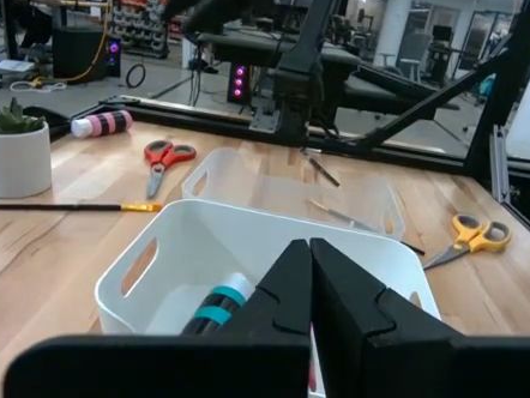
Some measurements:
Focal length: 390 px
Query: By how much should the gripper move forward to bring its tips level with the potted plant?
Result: About 29.8 cm.
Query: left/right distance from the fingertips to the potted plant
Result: Left by 28.6 cm.
